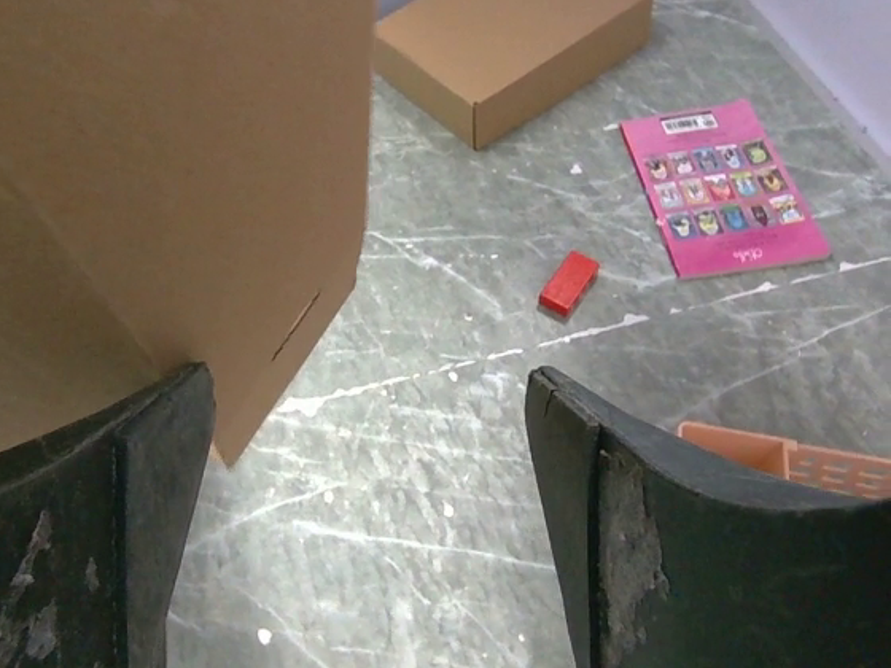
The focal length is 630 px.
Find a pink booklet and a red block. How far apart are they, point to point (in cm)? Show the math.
Pink booklet: pixel (729, 209), depth ≈ 58.0 cm
Red block: pixel (578, 272), depth ≈ 55.5 cm
Gap in the image plane ≈ 16.2 cm
Depth gap = 58.0 − 55.5 = 2.5 cm
Total distance = √(gap in the image plane² + depth gap²) = √(16.2² + 2.5²) = 16.4 cm
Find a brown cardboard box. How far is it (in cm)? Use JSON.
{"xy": [529, 26], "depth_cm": 66.8}
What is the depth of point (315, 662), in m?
0.43
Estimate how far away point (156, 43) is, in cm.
10.0
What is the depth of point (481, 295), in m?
0.57
